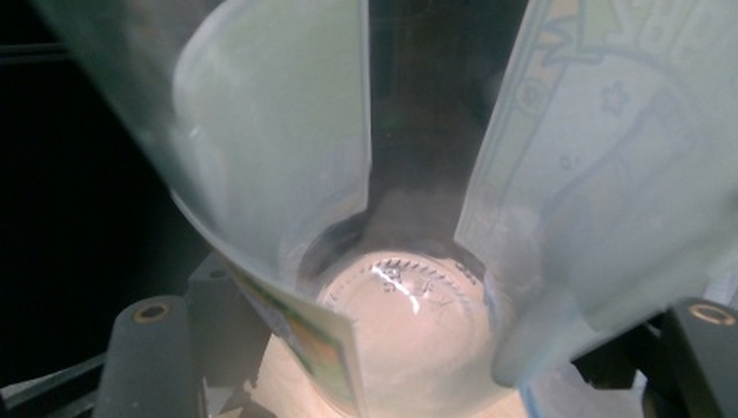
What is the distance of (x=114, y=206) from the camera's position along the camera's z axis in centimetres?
108.7

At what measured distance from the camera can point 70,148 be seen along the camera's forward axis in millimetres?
984

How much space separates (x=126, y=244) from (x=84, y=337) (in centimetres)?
32.8

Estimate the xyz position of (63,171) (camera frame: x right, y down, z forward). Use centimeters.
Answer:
(-80.7, -9.8, 99.3)

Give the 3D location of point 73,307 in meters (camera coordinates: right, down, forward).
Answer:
(-0.883, 0.296, 1.126)

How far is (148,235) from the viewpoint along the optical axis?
3.827 feet

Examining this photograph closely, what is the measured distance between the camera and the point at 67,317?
112.6 cm

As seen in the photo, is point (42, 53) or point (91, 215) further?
point (91, 215)

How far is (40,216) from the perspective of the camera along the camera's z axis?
1.004m

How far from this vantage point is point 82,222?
1.060 m

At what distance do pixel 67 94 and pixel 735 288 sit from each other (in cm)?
126.3

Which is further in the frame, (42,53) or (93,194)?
(93,194)

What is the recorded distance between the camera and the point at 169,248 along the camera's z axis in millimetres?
1214

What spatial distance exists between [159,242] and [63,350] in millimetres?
431

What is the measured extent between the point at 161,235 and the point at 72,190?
0.860 ft

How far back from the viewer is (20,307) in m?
1.055

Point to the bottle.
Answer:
[270,157]
